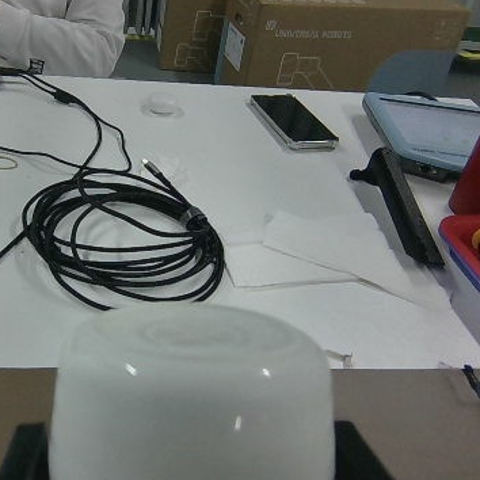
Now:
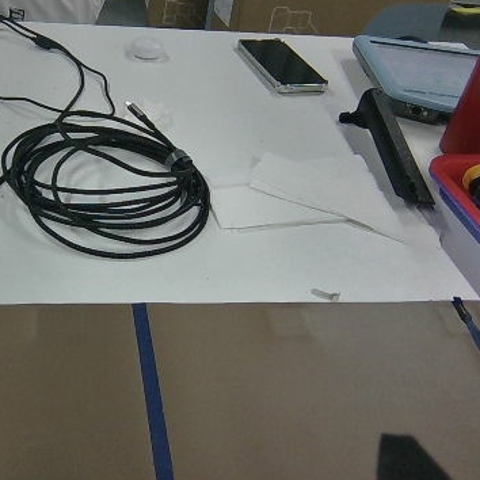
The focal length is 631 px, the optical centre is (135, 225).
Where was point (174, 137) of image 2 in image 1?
[188, 194]
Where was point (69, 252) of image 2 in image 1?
[88, 310]
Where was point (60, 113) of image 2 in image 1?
[78, 168]
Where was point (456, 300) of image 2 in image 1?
[466, 368]
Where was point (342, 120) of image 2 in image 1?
[353, 176]
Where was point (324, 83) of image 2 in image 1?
[335, 140]
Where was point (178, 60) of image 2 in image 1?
[192, 115]
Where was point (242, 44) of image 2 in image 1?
[254, 99]
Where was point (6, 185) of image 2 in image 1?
[26, 240]
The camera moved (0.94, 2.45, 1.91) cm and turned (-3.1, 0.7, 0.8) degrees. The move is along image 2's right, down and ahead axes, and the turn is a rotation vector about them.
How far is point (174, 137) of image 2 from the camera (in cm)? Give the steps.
Same point in image 1: (188, 194)
Lens distortion: small
With the camera's turn undone = (188, 194) rotated by (3.1, -0.7, -0.8) degrees = (180, 159)
Parallax in y = 159 − 137 = 22 px
Pixels from centre = 159 − 225 = -66 px
Depth = (focal length × move down − pixels from centre × move ahead) ÷ parallax = (631 × 2.45 − (-66) × 1.91) ÷ 22 = (1545.95 − (-126.06)) ÷ 22 = 1672.01 ÷ 22 = 76.0 cm
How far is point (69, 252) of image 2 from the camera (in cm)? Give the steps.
Same point in image 1: (88, 310)
Lens distortion: small
With the camera's turn undone = (88, 310) rotated by (3.1, -0.7, -0.8) degrees = (81, 276)
Parallax in y = 276 − 252 = 24 px
Pixels from centre = 276 − 225 = 51 px
Depth = (focal length × move down − pixels from centre × move ahead) ÷ parallax = (631 × 2.45 − 51 × 1.91) ÷ 24 = (1545.95 − 97.41) ÷ 24 = 1448.54 ÷ 24 = 60.4 cm
